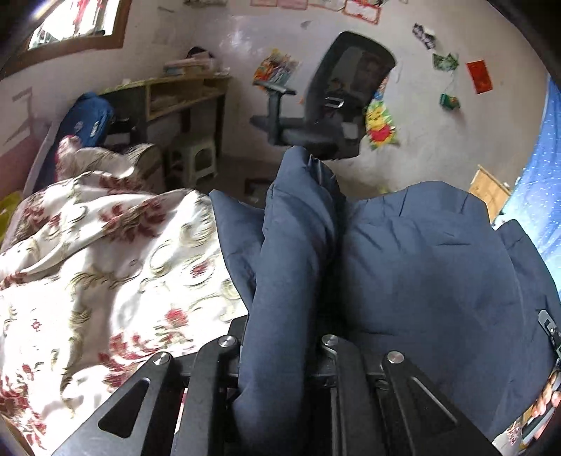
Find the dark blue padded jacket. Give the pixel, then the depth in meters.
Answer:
[431,281], 0.116 meters

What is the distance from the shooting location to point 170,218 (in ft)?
1.281

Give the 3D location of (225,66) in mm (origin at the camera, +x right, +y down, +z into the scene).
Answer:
(-406, -1395, 1218)

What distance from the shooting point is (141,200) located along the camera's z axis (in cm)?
36.4

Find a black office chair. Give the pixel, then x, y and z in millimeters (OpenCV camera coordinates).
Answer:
(337, 101), at (244, -585, 714)

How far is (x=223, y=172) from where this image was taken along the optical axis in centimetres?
154.0

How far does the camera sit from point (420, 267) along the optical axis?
0.120 m

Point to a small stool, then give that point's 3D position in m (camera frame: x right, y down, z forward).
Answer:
(193, 157), at (-0.538, -0.562, 1.231)

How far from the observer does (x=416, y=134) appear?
144.9cm

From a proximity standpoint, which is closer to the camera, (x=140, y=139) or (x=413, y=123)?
(x=140, y=139)

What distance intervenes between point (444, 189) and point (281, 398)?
20.9 cm

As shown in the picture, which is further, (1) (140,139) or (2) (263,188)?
(2) (263,188)

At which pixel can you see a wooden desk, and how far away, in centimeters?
(175, 94), 72.4 centimeters

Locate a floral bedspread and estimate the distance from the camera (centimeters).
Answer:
[105,267], 26.2 centimeters

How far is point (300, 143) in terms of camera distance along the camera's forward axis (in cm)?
83.9

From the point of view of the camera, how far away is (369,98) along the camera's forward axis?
31.16 inches

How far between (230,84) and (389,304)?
1843 millimetres

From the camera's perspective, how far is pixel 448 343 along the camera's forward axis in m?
0.099

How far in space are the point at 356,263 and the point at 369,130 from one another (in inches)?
72.33

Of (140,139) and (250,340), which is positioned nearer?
(250,340)

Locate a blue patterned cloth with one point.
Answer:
[540, 189]

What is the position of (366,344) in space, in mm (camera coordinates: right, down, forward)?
(50, 56, 106)

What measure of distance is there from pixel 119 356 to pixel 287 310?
0.284 meters
